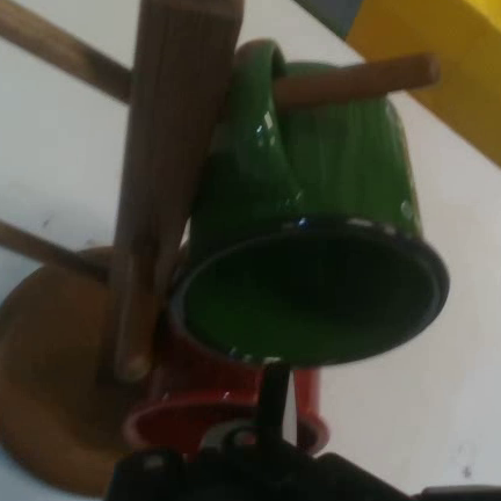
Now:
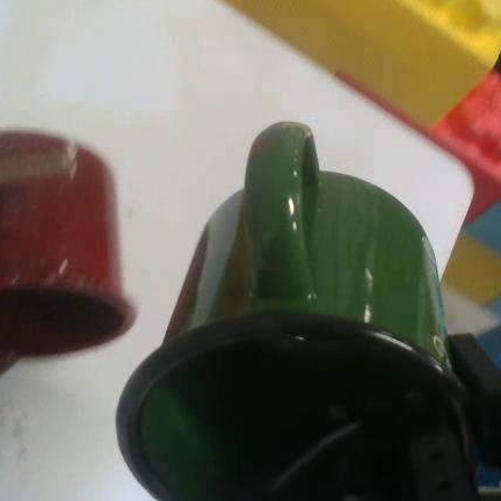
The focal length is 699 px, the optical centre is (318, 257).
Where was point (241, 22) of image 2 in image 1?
[443, 129]
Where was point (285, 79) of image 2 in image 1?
[482, 188]
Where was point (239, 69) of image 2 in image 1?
[437, 174]
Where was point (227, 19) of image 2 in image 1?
[430, 125]
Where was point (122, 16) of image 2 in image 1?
hidden
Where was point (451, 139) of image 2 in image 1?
out of view
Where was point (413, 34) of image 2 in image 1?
out of view
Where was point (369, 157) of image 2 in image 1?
out of view
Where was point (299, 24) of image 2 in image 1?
[484, 126]
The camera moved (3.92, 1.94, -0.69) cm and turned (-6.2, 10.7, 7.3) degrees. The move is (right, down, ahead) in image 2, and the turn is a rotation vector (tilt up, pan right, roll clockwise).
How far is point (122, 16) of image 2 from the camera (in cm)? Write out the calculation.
Same point in image 1: hidden, so can't triangulate
Depth ≈ 52.4 cm
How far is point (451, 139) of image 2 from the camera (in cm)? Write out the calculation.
Same point in image 1: out of view, so can't triangulate
Depth ≈ 98.3 cm
